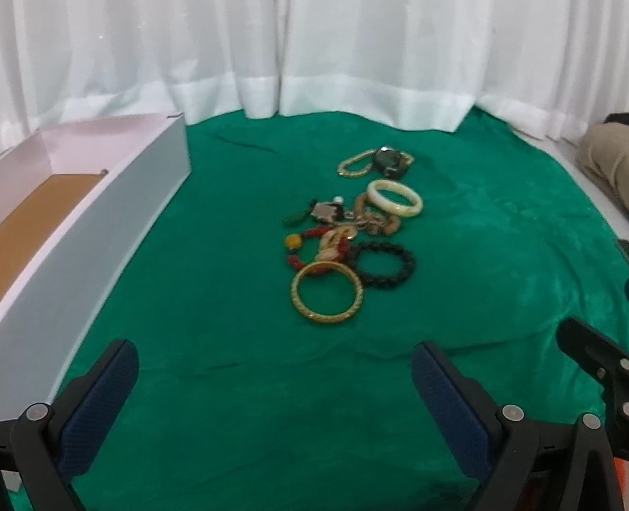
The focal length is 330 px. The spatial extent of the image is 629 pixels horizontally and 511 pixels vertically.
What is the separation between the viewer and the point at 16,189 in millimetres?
357

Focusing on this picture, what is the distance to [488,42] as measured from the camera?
535 mm

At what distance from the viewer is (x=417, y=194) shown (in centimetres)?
43.4

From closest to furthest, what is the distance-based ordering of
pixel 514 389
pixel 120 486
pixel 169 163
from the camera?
pixel 120 486 → pixel 514 389 → pixel 169 163

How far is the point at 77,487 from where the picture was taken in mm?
153

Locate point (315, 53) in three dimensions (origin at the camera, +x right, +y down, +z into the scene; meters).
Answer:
(0.012, -0.403, 0.566)

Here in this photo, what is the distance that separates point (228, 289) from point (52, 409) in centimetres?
25.9

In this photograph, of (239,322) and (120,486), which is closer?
(120,486)

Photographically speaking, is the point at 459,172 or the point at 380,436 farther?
the point at 459,172

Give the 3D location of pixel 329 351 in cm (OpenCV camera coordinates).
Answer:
(1.4, 8.1, 26.9)

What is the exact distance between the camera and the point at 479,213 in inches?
16.90

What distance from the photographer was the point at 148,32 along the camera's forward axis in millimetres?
488

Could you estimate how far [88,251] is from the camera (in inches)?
9.73

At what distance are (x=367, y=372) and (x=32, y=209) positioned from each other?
526 mm

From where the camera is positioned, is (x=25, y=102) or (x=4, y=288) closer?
(x=4, y=288)

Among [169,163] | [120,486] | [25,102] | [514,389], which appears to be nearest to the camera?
[120,486]

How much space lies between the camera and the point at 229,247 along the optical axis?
357 mm

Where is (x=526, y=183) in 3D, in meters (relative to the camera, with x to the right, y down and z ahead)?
(0.408, -0.131, 0.515)

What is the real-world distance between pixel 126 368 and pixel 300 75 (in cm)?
64.1

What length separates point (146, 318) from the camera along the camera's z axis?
10.85 inches

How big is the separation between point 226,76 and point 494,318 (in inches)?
25.06

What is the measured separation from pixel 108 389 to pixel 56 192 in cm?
50.1

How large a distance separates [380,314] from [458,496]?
0.184 m
